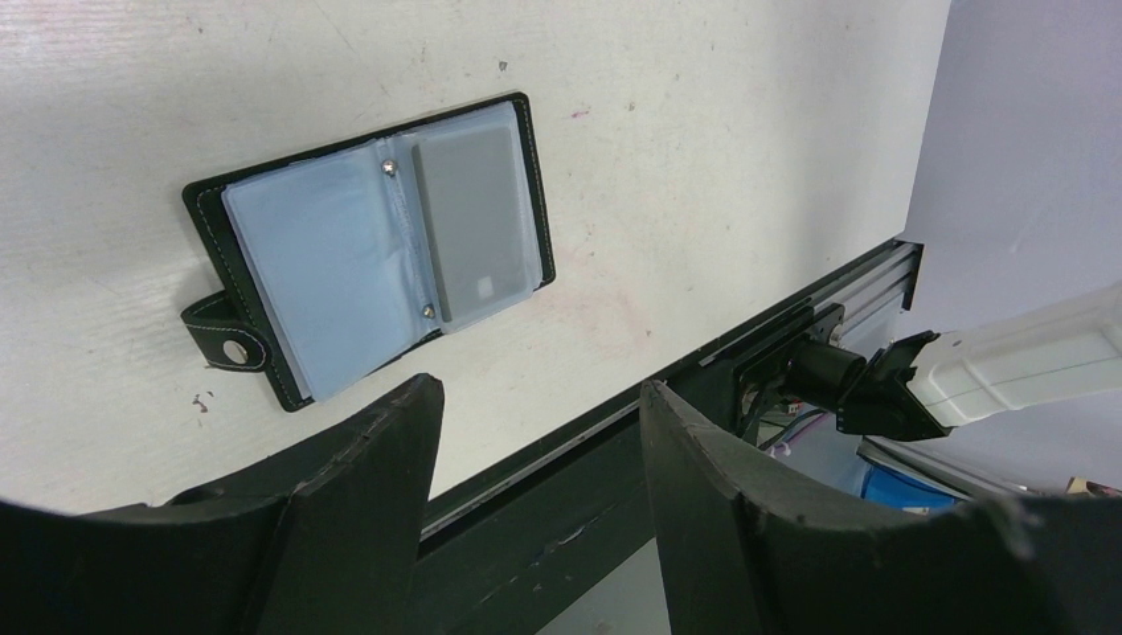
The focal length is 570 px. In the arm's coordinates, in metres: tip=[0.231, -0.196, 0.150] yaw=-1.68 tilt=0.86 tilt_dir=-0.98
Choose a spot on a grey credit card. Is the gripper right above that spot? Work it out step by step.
Grey credit card: at (461, 162)
Where the gripper would land: (340, 277)
Gap right in the picture ≈ 0.060 m
Gap up in the picture ≈ 0.044 m
Picture right, in the arm's axes = (cos(yaw), sin(yaw)) = (cos(-1.68), sin(-1.68)) = (-0.109, -0.994)
Picture up, in the arm's axes = (-sin(yaw), cos(yaw)) = (0.994, -0.109)
Move = gap right × picture right + gap up × picture up = 0.060 × (-0.109, -0.994) + 0.044 × (0.994, -0.109) = (0.037, -0.064) m
Goal = tip + move = (0.231, -0.196) + (0.037, -0.064) = (0.268, -0.260) m
Length of the move = √(0.037² + (-0.064)²) = 0.074 m
Lined up (within 0.02 m)? 0.074 ≥ 0.02, so no
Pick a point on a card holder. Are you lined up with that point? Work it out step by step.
Card holder: at (376, 237)
Where the gripper would land: (340, 277)
Gap right in the picture ≈ 0.020 m
Gap up in the picture ≈ 0.013 m
Picture right, in the arm's axes = (cos(yaw), sin(yaw)) = (cos(-1.68), sin(-1.68)) = (-0.109, -0.994)
Picture up, in the arm's axes = (-sin(yaw), cos(yaw)) = (0.994, -0.109)
Move = gap right × picture right + gap up × picture up = 0.020 × (-0.109, -0.994) + 0.013 × (0.994, -0.109) = (0.011, -0.021) m
Goal = tip + move = (0.231, -0.196) + (0.011, -0.021) = (0.242, -0.217) m
Length of the move = √(0.011² + (-0.021)²) = 0.024 m
Lined up (within 0.02 m)? 0.024 ≥ 0.02, so no
